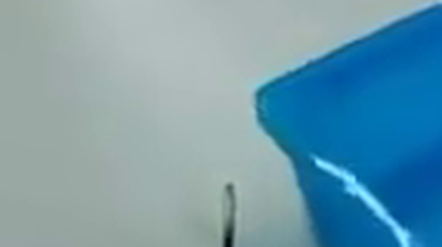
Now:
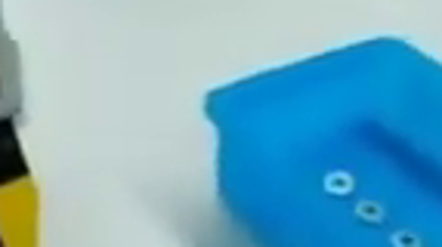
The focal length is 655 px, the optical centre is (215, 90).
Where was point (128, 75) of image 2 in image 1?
[203, 78]
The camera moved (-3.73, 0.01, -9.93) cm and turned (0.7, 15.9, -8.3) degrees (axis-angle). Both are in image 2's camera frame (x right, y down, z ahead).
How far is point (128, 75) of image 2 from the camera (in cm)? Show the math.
Same point in image 1: (203, 78)
Lens distortion: small
Without the rotation = (203, 78) rotated by (-0.7, -15.9, 8.3) degrees = (17, 70)
Shift in x = 17 − 128 = -111 px
Pixels from centre = 17 − 215 = -198 px
Depth = (focal length × move right − pixels from centre × move ahead) ÷ shift = (655 × (-3.73) − (-198) × (-9.93)) ÷ (-111) = (-2443.15 − 1966.14) ÷ (-111) = -4409.29 ÷ (-111) = 39.7 cm
